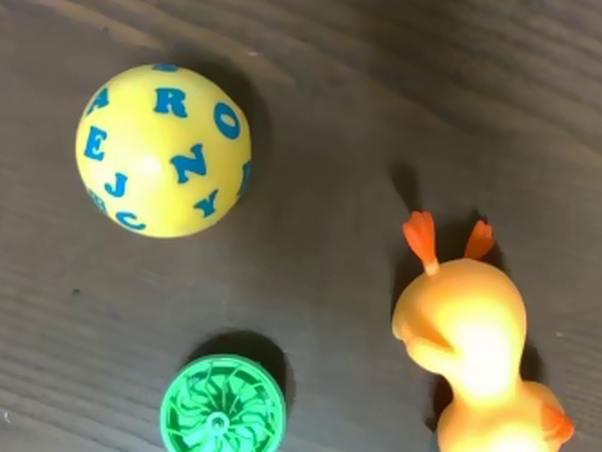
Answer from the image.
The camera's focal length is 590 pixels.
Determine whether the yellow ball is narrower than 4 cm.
No

